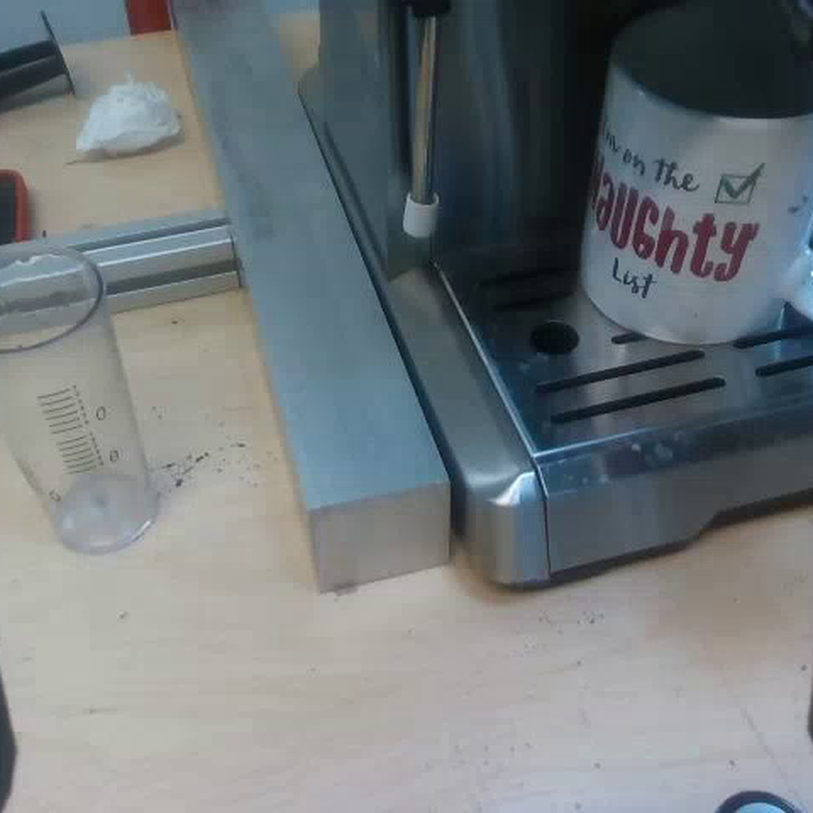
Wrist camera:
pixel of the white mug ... (717, 212)
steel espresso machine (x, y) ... (495, 153)
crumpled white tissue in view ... YES.
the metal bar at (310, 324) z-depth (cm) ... 41
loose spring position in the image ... Not in view.
